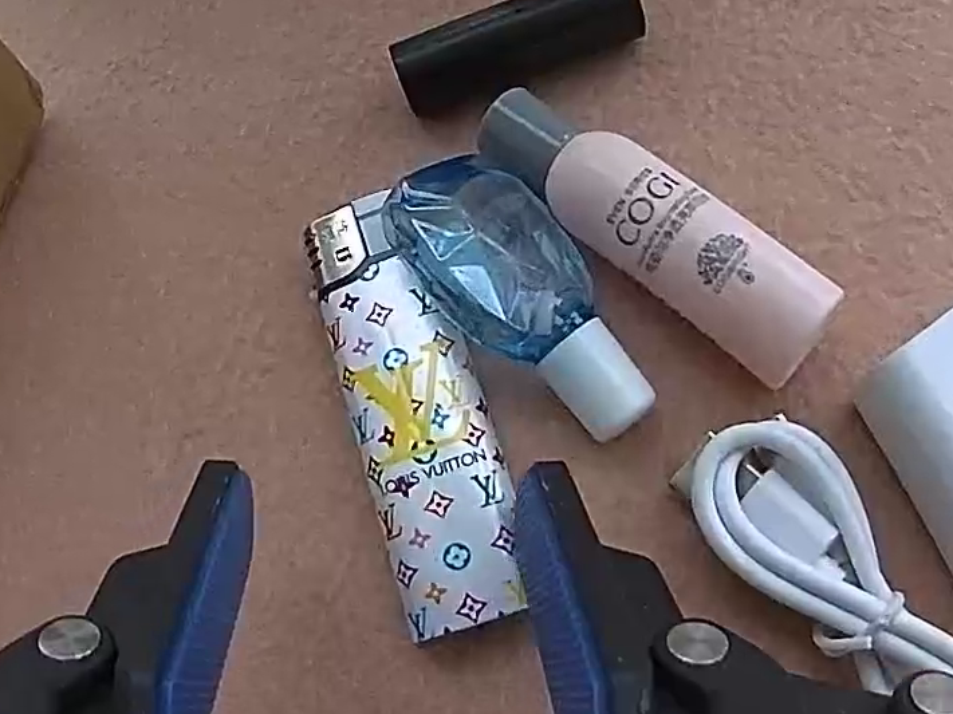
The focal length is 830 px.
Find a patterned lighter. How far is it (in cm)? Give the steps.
Location: (417, 413)
Endpoints: (352, 431), (482, 394)
Size in pixels = √((482 - 352)² + (431 - 394)²) = 135 px
Physical size ≈ 2.3 cm
Distance = focal length · physical size / size in pixels = 830 · 2.3 / 135 = 14.1 cm
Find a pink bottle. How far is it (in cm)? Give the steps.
Location: (648, 219)
Endpoints: (619, 268), (688, 179)
Size in pixels = √((688 - 619)² + (268 - 179)²) = 113 px
Physical size ≈ 1.9 cm
Distance = focal length · physical size / size in pixels = 830 · 1.9 / 113 = 14.0 cm
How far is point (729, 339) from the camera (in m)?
0.124
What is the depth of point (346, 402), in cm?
14.3
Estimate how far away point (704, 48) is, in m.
0.160
